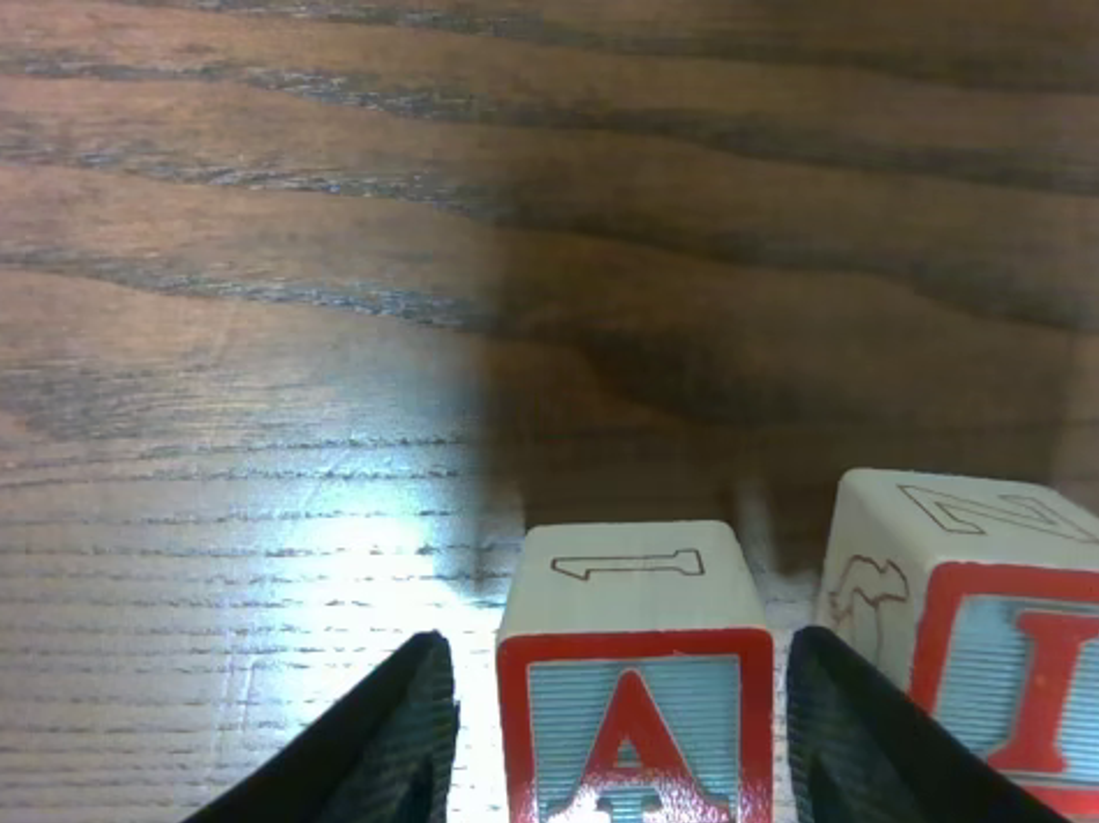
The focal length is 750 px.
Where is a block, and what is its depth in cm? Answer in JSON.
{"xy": [635, 639], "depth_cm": 7.7}
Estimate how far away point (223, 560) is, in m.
0.109
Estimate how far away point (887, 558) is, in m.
0.087
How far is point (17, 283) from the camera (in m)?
0.100
